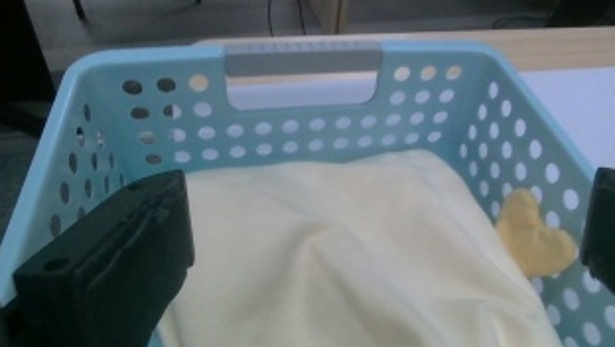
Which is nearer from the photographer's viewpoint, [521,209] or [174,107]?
[521,209]

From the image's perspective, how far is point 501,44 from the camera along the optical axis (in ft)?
1.376

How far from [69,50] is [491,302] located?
1579 mm

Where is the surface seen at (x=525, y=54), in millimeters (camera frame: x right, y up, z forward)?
(220, 120, 410)

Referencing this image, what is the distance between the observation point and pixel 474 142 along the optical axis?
241mm

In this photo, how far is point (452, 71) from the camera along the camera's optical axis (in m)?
0.228

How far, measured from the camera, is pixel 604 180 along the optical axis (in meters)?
0.082

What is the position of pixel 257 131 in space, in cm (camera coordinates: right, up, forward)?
(-2.7, 2.3, 23.7)

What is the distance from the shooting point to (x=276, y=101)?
251 millimetres

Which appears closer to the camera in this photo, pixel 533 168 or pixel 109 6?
pixel 533 168

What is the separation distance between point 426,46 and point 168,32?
146.3 centimetres

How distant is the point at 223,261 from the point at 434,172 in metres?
0.118

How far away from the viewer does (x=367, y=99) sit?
237mm

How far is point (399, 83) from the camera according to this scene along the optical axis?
0.229 metres

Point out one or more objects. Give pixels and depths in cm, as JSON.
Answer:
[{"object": "blue basket", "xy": [306, 83], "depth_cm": 25.8}, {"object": "cream cloth", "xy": [349, 269], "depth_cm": 16.6}]

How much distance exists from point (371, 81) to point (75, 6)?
165.9cm

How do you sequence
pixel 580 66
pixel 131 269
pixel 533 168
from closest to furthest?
pixel 131 269, pixel 533 168, pixel 580 66

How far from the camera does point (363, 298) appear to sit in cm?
15.9
